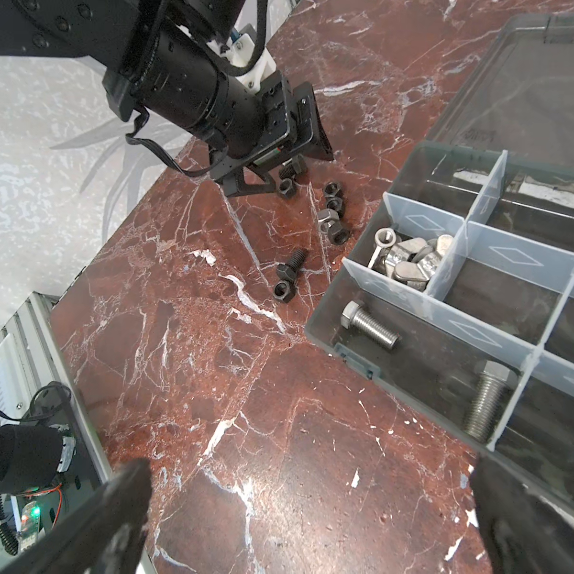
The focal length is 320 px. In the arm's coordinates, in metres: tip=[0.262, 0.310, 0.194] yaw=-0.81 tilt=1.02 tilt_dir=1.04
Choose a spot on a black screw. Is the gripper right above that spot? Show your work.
Black screw: pixel (290, 265)
Where the gripper would land: (405, 474)
Error right in the image ≈ -0.092 m
Error up in the image ≈ 0.187 m
Image right, in the arm's axes = (cos(yaw), sin(yaw)) = (cos(-0.81), sin(-0.81)) = (0.689, -0.724)
Image up, in the arm's axes = (-sin(yaw), cos(yaw)) = (0.724, 0.689)
Move = error right × image right + error up × image up = -0.092 × (0.689, -0.724) + 0.187 × (0.724, 0.689) = (0.072, 0.195) m
New position = tip + move = (0.262, 0.310) + (0.072, 0.195) = (0.334, 0.505) m
Distance to move = √(0.072² + 0.195²) = 0.208 m
Lined up (within 0.02 m)? 0.208 ≥ 0.02, so no
